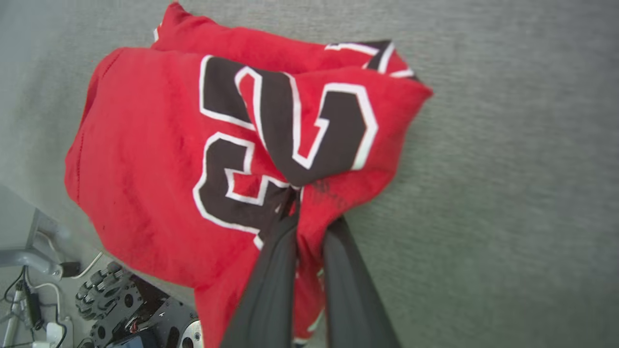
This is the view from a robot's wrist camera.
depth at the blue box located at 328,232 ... blue box not visible
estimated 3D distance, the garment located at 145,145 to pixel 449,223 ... 16.8 centimeters
